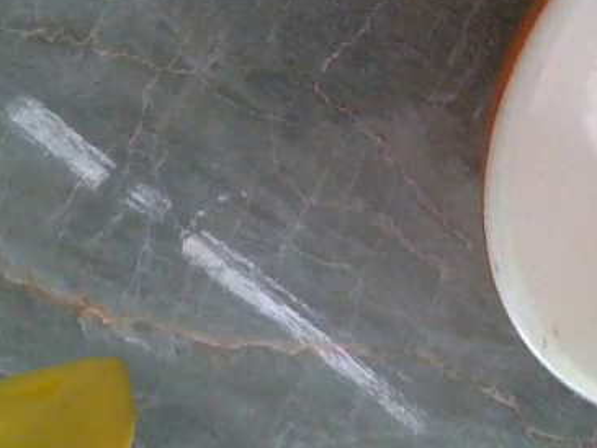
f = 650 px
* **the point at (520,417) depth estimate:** 20 cm
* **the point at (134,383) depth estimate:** 19 cm
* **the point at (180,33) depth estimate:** 15 cm
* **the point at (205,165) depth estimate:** 16 cm
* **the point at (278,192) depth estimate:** 16 cm
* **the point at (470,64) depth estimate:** 15 cm
